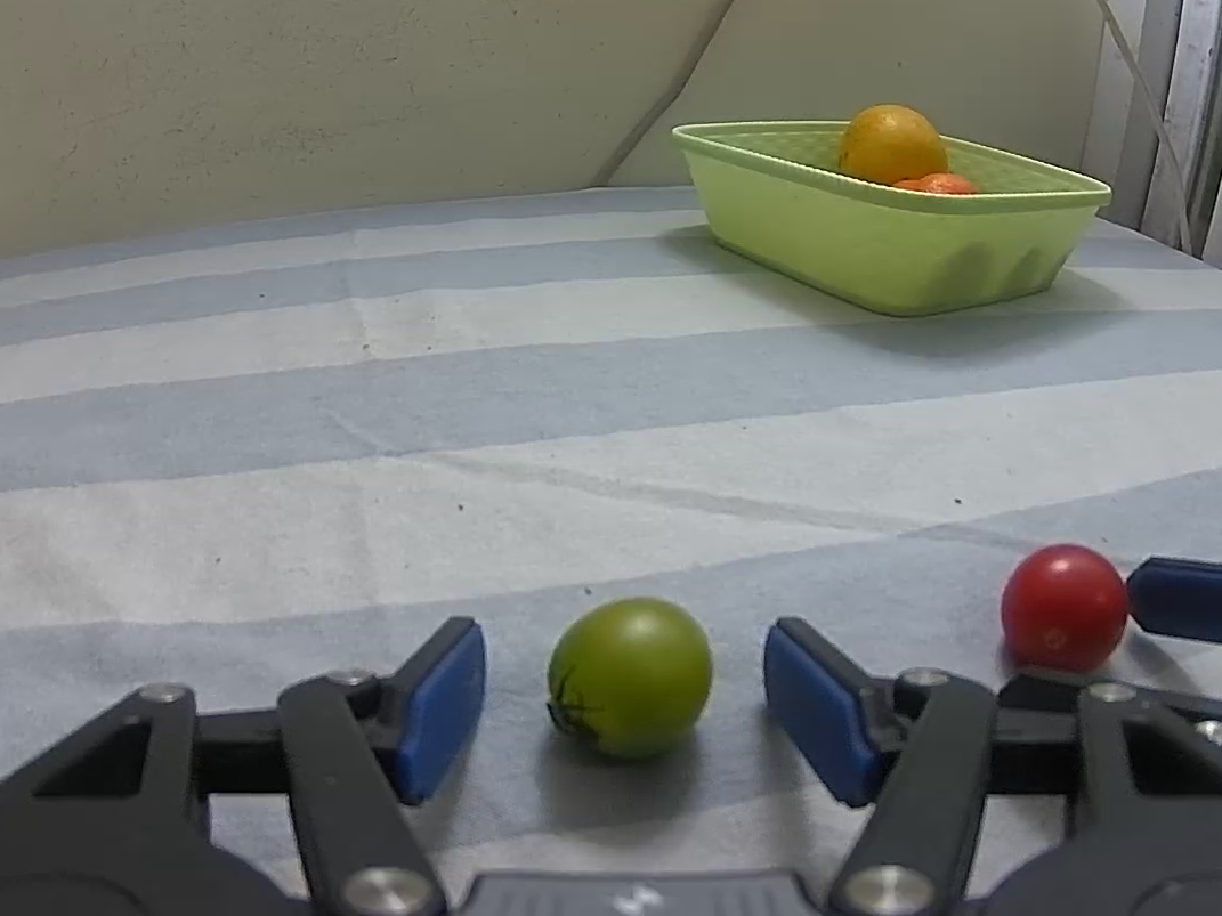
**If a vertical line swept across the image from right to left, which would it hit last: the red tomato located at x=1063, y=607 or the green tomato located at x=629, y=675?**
The green tomato

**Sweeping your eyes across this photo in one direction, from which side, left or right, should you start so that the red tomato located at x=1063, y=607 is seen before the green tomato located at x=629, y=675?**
Right

